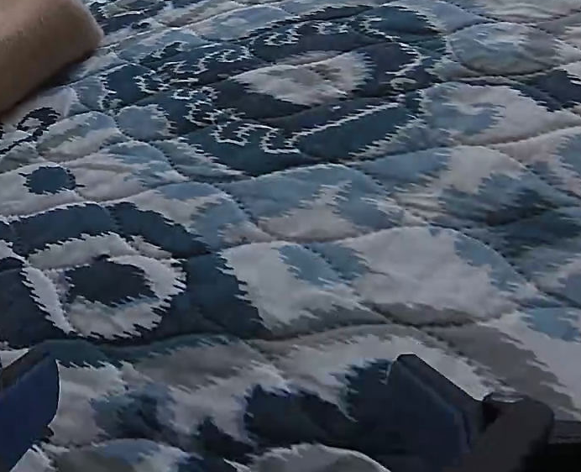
The z-distance from the camera to the point at (511, 250) is 8.5 inches.
In the real scene, the point at (340, 439) and the point at (511, 250) are separated by 3.6 inches, point to point.
The image puts the point at (504, 41) at a depth of 11.5 inches.
The distance between the lens and the point at (340, 439) is 7.4 inches.
